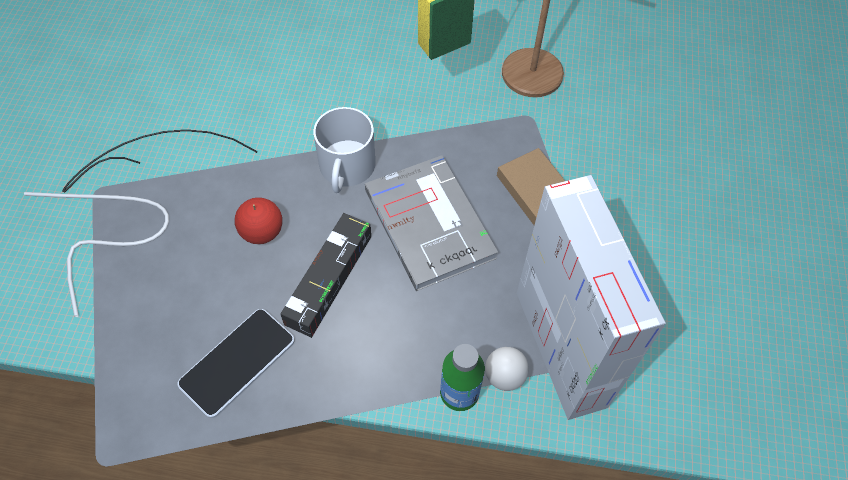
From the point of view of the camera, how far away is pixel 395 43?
133.7 cm

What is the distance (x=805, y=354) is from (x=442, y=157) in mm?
582

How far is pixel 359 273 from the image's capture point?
1110 mm

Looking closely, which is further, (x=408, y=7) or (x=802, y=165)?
(x=408, y=7)

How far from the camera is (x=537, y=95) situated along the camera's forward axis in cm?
127.4

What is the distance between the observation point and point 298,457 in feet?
5.225

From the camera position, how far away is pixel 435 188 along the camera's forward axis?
1162mm

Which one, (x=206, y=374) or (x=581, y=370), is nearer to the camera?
(x=581, y=370)

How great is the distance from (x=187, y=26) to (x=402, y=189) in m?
0.517

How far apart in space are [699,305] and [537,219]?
12.88 inches

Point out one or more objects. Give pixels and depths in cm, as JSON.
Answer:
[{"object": "box", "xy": [528, 180], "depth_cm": 116.6}, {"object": "book", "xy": [430, 222], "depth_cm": 113.2}]

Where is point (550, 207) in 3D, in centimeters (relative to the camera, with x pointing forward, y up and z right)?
(86.5, 3.6, 14.1)

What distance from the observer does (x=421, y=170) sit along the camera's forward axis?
1.178 meters

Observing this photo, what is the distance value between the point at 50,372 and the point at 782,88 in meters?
1.207

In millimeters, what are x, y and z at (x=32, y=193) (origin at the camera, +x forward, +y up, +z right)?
(1164, 70, -586)

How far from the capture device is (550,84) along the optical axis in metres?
1.277

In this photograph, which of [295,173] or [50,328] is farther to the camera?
[295,173]

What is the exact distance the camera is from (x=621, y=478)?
158.1 cm
